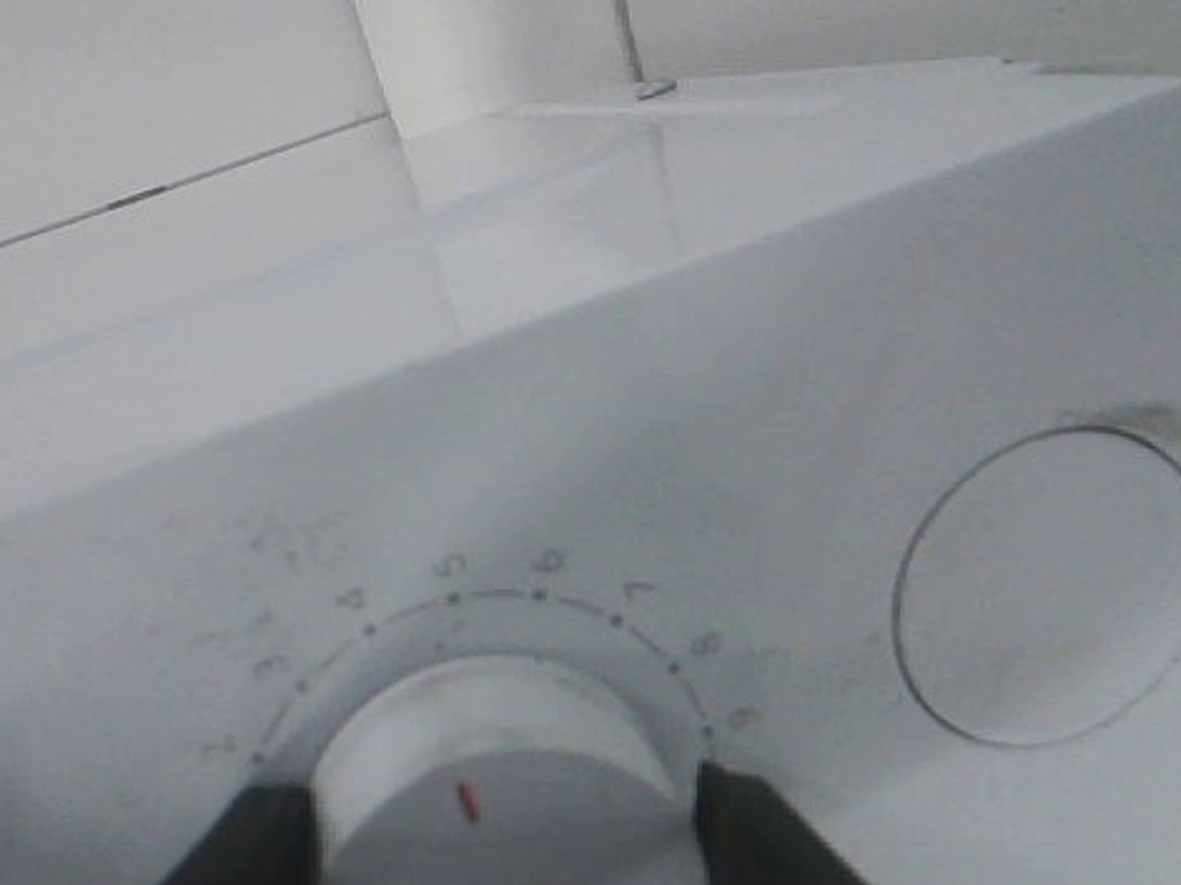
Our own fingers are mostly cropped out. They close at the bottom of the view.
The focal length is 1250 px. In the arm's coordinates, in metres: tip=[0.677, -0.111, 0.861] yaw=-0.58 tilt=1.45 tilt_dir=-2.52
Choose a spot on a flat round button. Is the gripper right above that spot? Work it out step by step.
Flat round button: pixel (1054, 582)
Where the gripper would land: (494, 876)
Gap right in the image ≈ -0.007 m, ignoring height (the point only appears right of the landing spot because of the viewpoint)
Gap up in the image ≈ -0.011 m, ignoring height (the point only appears above the landing spot because of the viewpoint)
Image right, in the arm's axes = (cos(yaw), sin(yaw)) = (cos(-0.58), sin(-0.58)) = (0.836, -0.548)
Image up, in the arm's axes = (-sin(yaw), cos(yaw)) = (0.548, 0.836)
Move = gap right · image right + gap up · image up = -0.007 · (0.836, -0.548) + (-0.011) · (0.548, 0.836) = (-0.012, -0.005) m
New position = tip + move = (0.677, -0.111) + (-0.012, -0.005) = (0.665, -0.116) m
Distance to move = √((-0.012)² + (-0.005)²) = 0.013 m
Lined up (within 0.02 m)? 0.013 < 0.02, so yes
